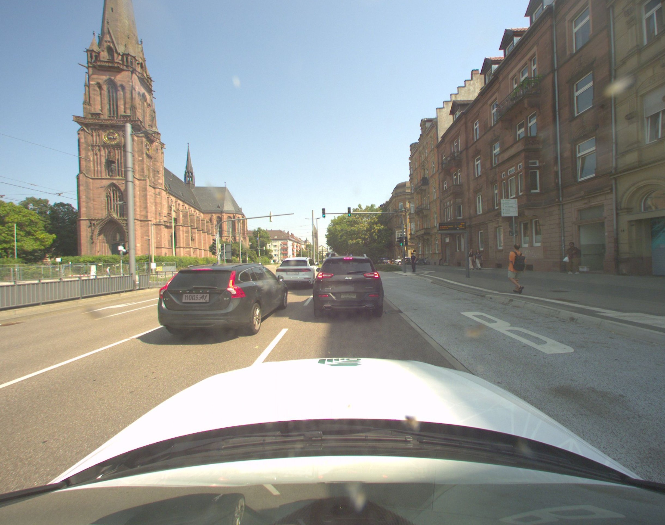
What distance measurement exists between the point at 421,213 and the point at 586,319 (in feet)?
122

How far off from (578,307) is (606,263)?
10.9 meters

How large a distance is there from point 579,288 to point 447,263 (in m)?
23.8

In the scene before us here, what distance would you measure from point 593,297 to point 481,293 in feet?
9.33

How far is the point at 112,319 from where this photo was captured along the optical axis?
7.98m

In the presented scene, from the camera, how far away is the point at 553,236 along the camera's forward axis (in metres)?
16.0

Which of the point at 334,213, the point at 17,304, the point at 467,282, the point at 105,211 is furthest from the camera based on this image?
the point at 105,211

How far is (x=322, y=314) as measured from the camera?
6459 millimetres

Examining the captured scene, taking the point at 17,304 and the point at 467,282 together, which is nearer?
the point at 17,304

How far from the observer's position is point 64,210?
69.4 meters

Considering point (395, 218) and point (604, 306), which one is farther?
point (395, 218)

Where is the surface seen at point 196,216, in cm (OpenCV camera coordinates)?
(-4097, -1377, 7989)

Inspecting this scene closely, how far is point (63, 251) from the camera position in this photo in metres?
66.2

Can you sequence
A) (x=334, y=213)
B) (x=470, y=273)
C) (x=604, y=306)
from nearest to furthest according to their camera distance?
(x=604, y=306) < (x=470, y=273) < (x=334, y=213)

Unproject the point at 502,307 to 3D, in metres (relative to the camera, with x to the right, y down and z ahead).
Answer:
(4.54, 1.19, 7.00)

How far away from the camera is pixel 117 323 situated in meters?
7.08

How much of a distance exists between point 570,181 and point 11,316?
84.0 feet

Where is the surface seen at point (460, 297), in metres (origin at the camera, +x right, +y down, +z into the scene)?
(4.42, 1.19, 9.03)

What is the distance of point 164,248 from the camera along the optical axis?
6757 cm

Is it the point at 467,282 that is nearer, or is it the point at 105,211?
the point at 467,282

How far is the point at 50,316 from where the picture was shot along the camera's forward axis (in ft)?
29.9

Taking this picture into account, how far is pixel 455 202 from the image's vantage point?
2751 cm

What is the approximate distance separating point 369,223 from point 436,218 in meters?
27.1
